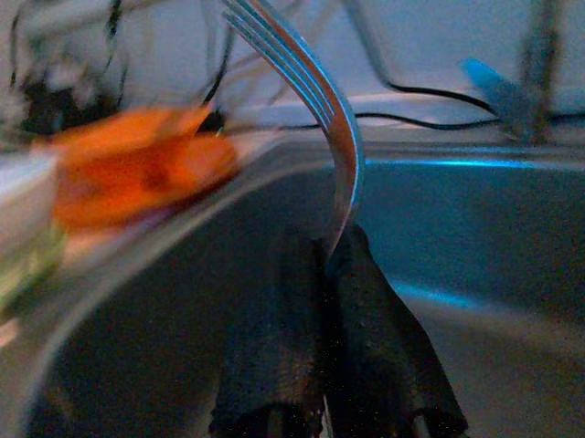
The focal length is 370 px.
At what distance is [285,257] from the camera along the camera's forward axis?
0.076m

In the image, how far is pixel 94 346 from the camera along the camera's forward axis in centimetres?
23.6

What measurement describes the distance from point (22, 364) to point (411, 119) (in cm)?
40.3

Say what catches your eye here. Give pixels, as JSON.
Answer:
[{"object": "fork", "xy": [316, 100]}]

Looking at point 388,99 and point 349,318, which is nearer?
point 349,318

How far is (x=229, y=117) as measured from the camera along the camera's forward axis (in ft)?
1.791

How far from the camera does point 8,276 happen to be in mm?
251

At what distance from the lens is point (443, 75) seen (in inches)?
14.75

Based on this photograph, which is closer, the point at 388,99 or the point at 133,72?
the point at 388,99

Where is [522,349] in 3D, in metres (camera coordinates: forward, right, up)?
(0.344, 0.217, -0.126)

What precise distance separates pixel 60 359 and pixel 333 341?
0.213m

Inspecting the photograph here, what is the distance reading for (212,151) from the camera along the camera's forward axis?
1.432 ft

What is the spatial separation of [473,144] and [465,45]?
9.7cm

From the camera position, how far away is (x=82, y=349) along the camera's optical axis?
8.93 inches

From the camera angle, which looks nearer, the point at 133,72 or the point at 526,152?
the point at 526,152

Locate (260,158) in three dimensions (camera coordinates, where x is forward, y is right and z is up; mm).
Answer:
(435, -38, 69)

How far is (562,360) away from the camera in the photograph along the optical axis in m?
0.329

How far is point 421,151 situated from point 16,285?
1.164ft
